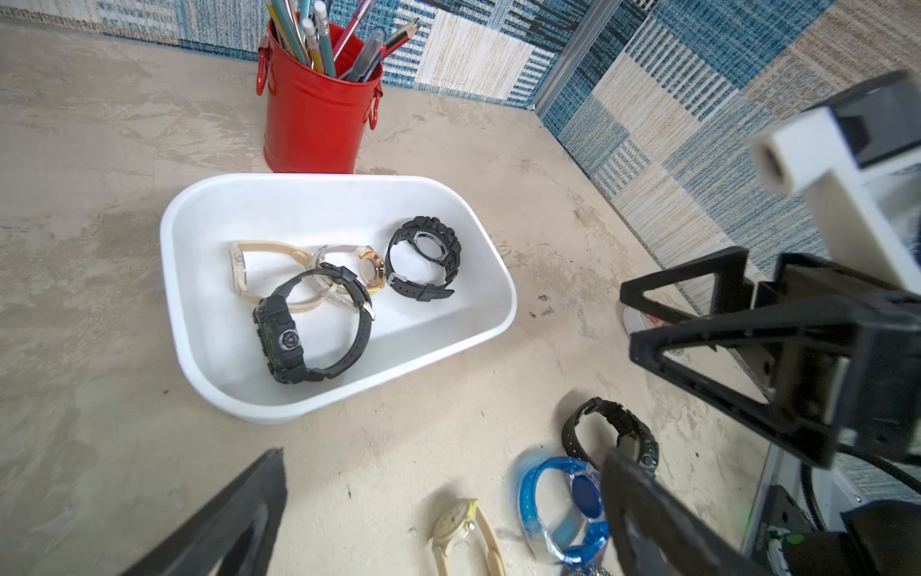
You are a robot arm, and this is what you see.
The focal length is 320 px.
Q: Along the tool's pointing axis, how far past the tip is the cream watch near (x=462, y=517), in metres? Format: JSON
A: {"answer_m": 0.058}
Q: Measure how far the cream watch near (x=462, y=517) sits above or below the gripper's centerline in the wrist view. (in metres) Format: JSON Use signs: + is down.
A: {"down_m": 0.134}
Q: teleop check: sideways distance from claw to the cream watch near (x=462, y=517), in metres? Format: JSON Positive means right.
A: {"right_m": 0.011}
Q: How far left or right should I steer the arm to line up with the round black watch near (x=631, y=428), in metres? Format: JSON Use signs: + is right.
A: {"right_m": 0.177}
